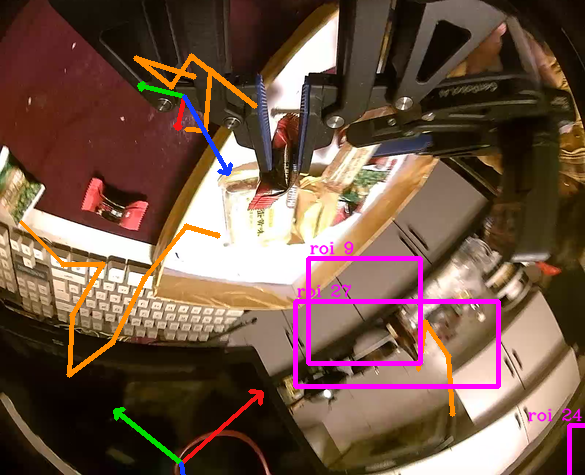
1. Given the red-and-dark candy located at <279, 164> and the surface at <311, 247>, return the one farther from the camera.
the surface at <311, 247>
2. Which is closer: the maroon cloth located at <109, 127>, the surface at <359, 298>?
the maroon cloth located at <109, 127>
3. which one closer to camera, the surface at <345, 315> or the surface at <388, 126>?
the surface at <388, 126>
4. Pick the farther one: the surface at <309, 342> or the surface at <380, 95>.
the surface at <309, 342>
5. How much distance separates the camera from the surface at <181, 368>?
approximately 26.7 cm
